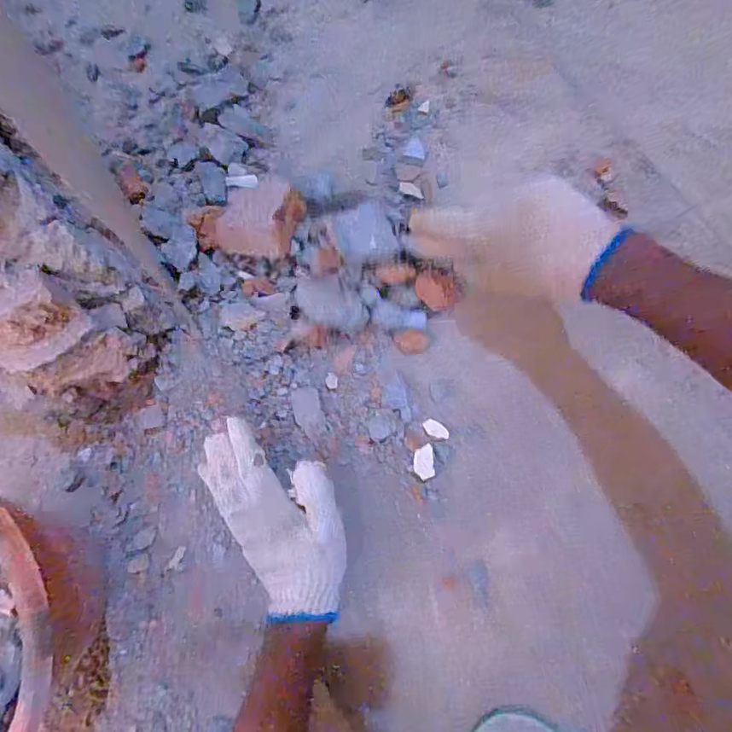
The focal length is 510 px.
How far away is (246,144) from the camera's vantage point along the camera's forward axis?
566 mm

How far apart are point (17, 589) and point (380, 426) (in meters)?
0.316

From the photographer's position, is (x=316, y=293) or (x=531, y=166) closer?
(x=316, y=293)

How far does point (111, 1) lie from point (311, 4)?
0.826 feet

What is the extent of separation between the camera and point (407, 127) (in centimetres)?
58.2

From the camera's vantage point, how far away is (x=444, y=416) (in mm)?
519

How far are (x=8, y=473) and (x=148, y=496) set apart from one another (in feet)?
0.496

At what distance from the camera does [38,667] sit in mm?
332

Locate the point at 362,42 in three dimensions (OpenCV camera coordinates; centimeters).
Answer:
(-0.5, -39.6, 62.1)

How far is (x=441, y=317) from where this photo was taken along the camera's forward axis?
528 mm

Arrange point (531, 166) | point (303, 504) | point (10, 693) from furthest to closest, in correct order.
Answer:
point (531, 166), point (303, 504), point (10, 693)

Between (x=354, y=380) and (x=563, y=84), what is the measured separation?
0.422 meters

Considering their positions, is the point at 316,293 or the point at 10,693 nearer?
the point at 10,693

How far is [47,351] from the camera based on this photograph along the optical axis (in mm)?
370

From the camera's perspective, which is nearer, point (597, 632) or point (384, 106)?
point (597, 632)

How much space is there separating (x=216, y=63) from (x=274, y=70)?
0.071 metres

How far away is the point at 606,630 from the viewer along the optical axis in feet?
1.543

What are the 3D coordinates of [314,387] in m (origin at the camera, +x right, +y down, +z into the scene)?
(-0.053, 0.022, 0.523)

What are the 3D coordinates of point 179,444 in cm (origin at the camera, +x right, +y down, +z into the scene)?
(-18.3, 7.8, 49.9)

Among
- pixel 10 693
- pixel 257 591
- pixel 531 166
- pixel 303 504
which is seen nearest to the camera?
pixel 10 693

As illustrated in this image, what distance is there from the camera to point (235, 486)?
0.449 m

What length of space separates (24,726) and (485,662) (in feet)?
1.189

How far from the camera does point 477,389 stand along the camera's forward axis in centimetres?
52.2
